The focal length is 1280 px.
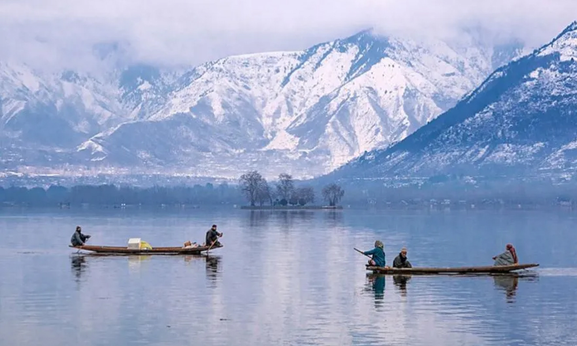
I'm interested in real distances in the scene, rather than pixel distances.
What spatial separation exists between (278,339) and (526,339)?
14476 millimetres

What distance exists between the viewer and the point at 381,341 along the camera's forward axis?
7406cm

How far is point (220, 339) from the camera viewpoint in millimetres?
74500

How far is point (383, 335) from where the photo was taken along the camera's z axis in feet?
249

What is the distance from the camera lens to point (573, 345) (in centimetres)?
7262

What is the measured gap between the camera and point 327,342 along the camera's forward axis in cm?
7356

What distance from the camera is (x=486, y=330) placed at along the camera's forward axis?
7862cm

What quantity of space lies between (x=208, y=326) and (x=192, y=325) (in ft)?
3.64

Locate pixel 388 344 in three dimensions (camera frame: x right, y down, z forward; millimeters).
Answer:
(5672, 9754, 72812)

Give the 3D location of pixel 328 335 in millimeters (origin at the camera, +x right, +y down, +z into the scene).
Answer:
(2358, 9652, 75875)

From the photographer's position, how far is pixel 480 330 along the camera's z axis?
258 feet

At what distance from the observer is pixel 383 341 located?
7381cm

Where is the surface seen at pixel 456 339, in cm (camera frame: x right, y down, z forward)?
(983, 978, 7500)

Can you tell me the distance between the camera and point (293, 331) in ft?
255
